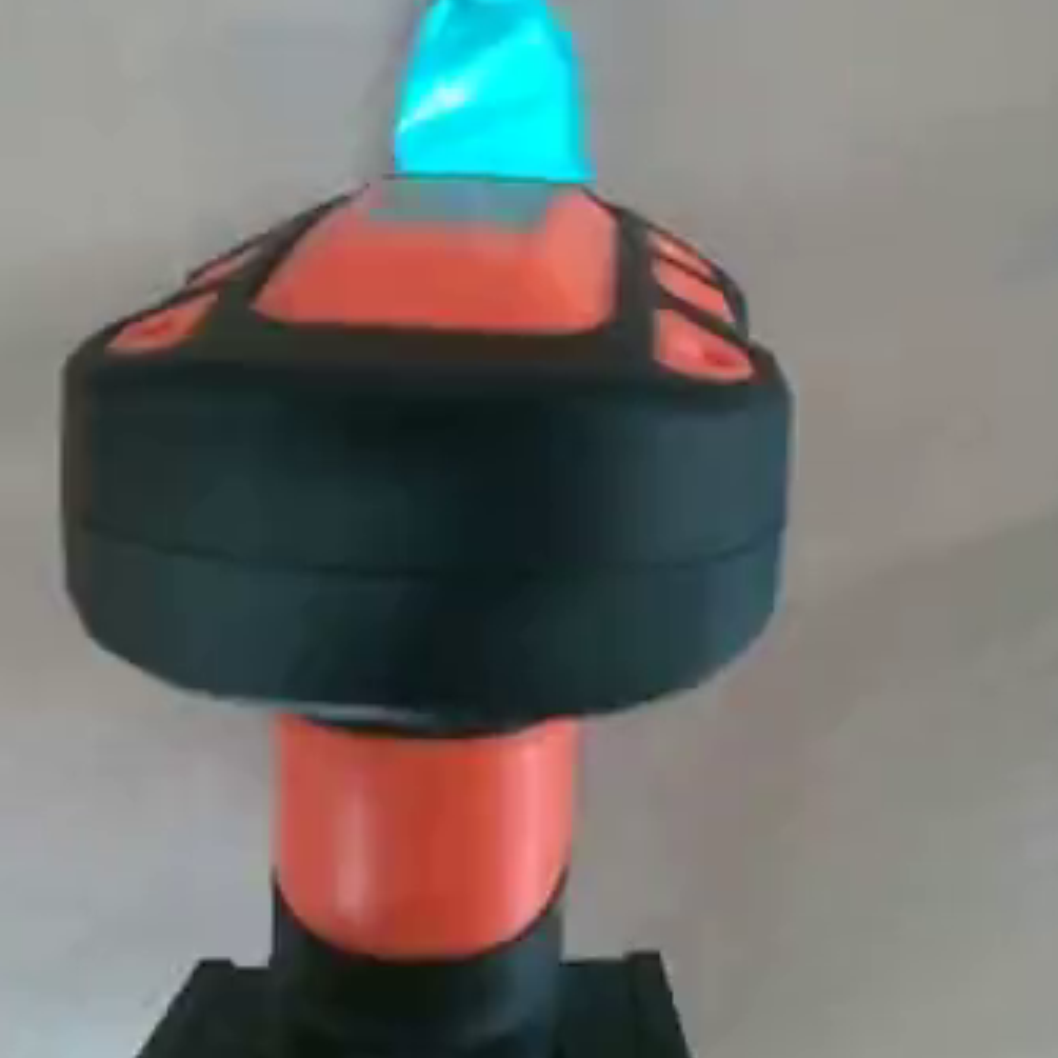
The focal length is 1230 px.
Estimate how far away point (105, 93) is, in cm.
25.4
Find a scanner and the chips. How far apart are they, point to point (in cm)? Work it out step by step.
Scanner: at (427, 487), depth ≈ 7.6 cm
Chips: at (487, 77), depth ≈ 22.5 cm
Gap in the image plane ≈ 9.3 cm
Depth gap = 22.5 - 7.6 = 14.9 cm
Straight-line distance = √(gap in the image plane² + depth gap²) = √(9.3² + 14.9²) = 17.6 cm
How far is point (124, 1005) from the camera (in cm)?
34.6
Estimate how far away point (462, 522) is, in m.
0.076
